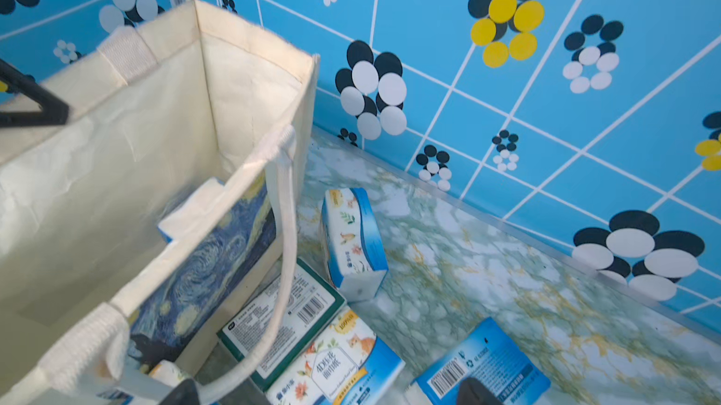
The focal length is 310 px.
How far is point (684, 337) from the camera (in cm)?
48.5
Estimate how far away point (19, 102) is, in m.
0.223
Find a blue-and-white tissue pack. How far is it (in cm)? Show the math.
Pixel: (351, 235)
Endpoints: (323, 249), (380, 238)
Apparent size = sqrt((380 - 323)**2 + (249 - 238)**2) = 58 px
Real size ~ 7.8 cm
Depth = focal length * real size / apparent size = 310 * 7.8 / 58 = 41.7 cm
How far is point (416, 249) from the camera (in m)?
0.531
